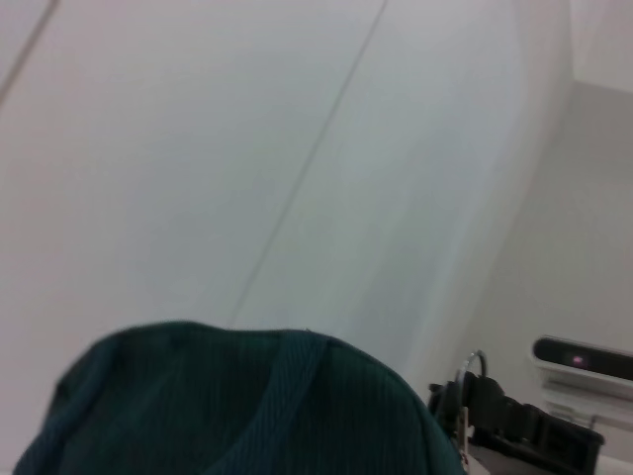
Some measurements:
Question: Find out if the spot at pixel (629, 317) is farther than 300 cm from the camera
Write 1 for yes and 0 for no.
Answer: 0

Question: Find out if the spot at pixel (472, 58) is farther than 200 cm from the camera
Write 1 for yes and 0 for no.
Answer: 0

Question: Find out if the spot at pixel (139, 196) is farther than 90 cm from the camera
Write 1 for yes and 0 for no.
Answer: 0

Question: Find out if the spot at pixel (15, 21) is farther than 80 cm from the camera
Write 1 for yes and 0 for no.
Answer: 0

